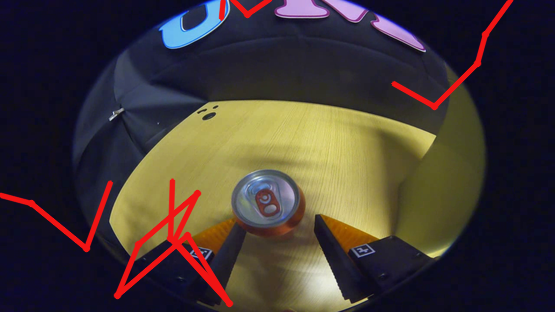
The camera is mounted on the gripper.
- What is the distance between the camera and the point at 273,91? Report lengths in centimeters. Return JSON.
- {"answer_cm": 41.0}
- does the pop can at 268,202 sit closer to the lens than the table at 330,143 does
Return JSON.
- {"answer": true}
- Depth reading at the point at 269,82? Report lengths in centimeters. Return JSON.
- {"answer_cm": 37.2}
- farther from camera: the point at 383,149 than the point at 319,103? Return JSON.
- {"answer": false}
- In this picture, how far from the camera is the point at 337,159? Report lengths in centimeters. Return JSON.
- {"answer_cm": 25.9}
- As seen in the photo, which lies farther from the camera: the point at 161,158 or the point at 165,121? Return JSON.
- {"answer": "point at 165,121"}
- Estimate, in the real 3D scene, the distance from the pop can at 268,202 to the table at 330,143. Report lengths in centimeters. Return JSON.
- {"answer_cm": 24.0}
